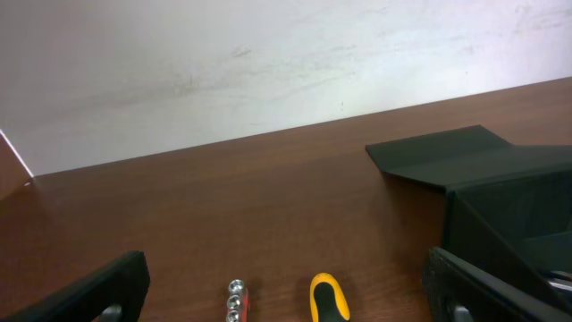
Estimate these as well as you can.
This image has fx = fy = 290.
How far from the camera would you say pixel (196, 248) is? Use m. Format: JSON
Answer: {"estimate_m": 0.356}
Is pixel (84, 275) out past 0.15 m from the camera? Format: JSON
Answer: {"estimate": true}
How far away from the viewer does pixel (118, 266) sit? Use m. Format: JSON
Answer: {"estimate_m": 0.080}
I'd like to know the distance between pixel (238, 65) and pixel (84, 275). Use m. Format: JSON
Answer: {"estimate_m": 0.417}
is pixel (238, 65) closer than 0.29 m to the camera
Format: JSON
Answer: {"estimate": false}
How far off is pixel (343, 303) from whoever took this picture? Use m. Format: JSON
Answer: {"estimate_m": 0.237}
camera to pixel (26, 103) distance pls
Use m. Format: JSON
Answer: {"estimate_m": 0.560}
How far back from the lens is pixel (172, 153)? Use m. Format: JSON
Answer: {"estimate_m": 0.620}
